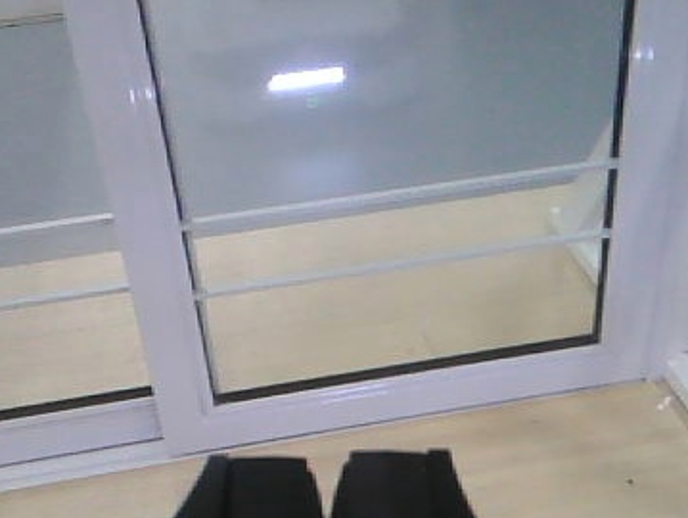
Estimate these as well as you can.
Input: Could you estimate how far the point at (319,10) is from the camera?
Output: about 108.3 cm
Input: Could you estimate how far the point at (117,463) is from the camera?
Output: about 136.7 cm
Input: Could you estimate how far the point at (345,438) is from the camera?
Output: about 138.1 cm
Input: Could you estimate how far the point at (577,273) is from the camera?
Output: about 137.1 cm
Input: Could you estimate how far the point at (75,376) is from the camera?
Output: about 133.4 cm
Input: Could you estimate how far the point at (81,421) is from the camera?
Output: about 136.2 cm
